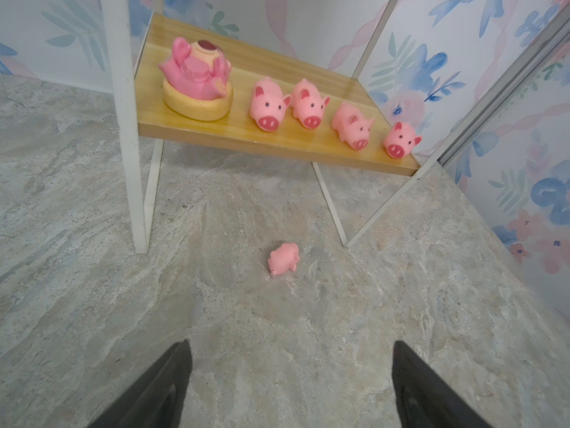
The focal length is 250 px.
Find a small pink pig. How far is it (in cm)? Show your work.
Pixel: (269, 103)
Opposite edges: (259, 126), (276, 83)
Span in pixels = √((276 - 259)² + (126 - 83)²) = 46 px
Physical span ≈ 4.0 cm
Distance from the camera = focal length · physical span / span in pixels = 250 · 4.0 / 46 = 21.7 cm
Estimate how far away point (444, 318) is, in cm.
37.9
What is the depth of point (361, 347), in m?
0.303
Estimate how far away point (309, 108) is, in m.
0.233
